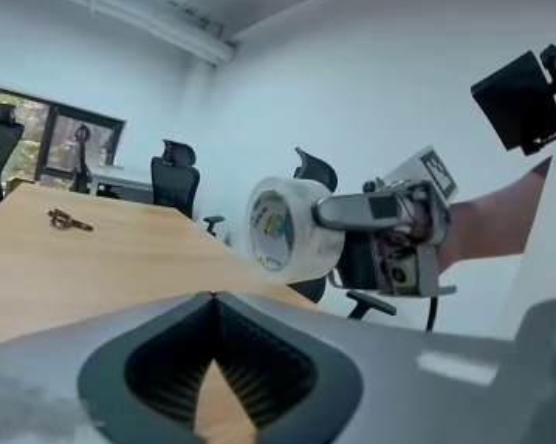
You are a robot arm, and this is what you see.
- distance the spot at (202,209) and the spot at (330,50)
[meters] Format: JSON
- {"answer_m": 1.96}
- Please estimate how far the spot at (44,174) lies from the spot at (256,51). [meters] Format: JSON
- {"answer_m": 2.88}
- How far does the camera sit from the spot at (271,249)? [meters] Format: JSON
- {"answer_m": 0.26}
- Which is closest to the camera between the spot at (256,51) and the spot at (124,160)? Format: JSON
- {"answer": "spot at (256,51)"}
- Report the depth difference of the spot at (202,209) with respect to the spot at (330,50). [meters] Format: JSON
- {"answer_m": 0.97}
- What's the 3D distance the spot at (271,249) to the spot at (124,160)? [meters] Format: JSON
- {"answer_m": 2.96}
